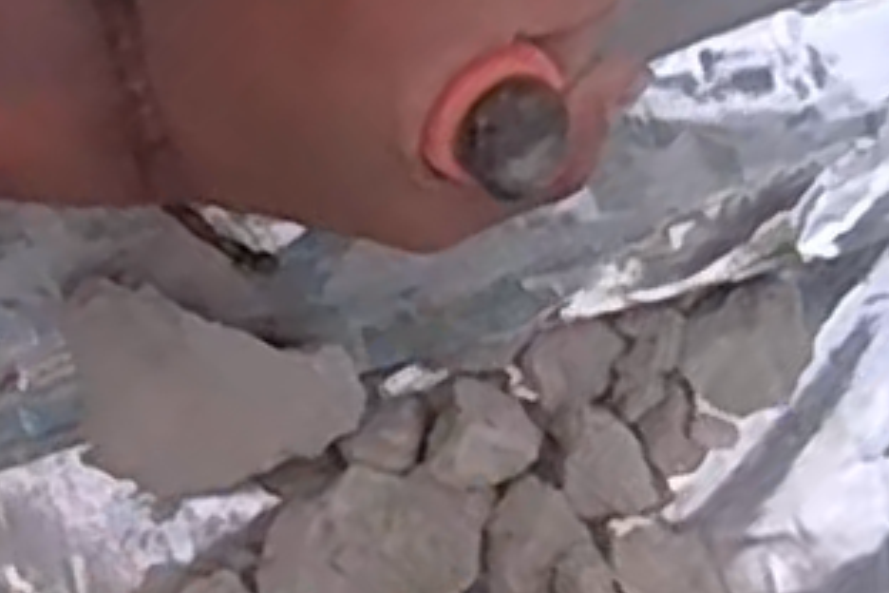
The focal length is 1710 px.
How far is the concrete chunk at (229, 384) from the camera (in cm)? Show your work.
Opposite edges: (63, 312), (364, 410)
Real size ≈ 9.1 cm
Size in the image = √((364 − 63)² + (410 − 312)²) = 317 px
Depth = focal length × real size / size in the image = 1710 × 9.1 / 317 = 49.1 cm
